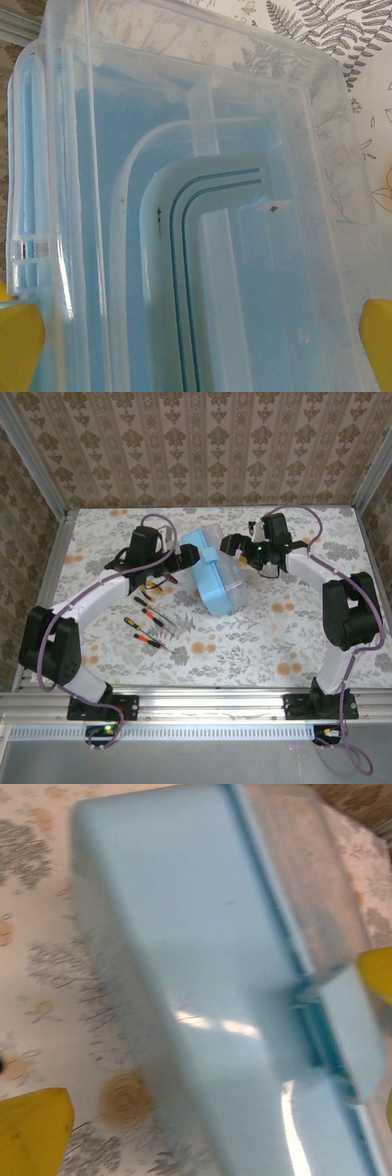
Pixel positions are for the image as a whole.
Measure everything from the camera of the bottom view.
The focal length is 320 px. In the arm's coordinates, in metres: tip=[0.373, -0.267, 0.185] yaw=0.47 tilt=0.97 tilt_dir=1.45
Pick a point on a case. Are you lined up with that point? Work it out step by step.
Case: at (204, 974)
Where the gripper would land if lowered straight down: (72, 1092)
Offset right in the image ≈ 0.007 m
Offset up in the image ≈ 0.046 m
Image right, in the arm's axes = (cos(yaw), sin(yaw)) = (cos(0.47), sin(0.47)) = (0.892, 0.453)
Image up, in the arm's axes = (-sin(yaw), cos(yaw)) = (-0.453, 0.892)
Move = offset right × image right + offset up × image up = 0.007 × (0.892, 0.453) + 0.046 × (-0.453, 0.892) = (-0.015, 0.044) m
Goal = tip + move = (0.373, -0.267) + (-0.015, 0.044) = (0.358, -0.223) m
Length of the move = √((-0.015)² + 0.044²) = 0.046 m
Lined up (within 0.02 m)? 0.046 ≥ 0.02, so no
